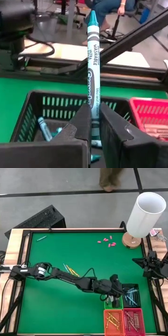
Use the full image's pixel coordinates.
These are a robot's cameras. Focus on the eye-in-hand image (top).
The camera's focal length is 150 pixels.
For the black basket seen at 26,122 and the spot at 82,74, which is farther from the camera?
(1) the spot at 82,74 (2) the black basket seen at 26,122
1
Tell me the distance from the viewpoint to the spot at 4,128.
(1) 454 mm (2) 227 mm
2
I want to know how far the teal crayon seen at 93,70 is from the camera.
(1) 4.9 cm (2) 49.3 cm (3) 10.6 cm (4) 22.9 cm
3
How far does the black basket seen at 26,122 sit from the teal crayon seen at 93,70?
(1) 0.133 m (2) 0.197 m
1
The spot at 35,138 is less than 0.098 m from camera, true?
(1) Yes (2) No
2
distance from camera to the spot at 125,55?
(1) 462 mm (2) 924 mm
1
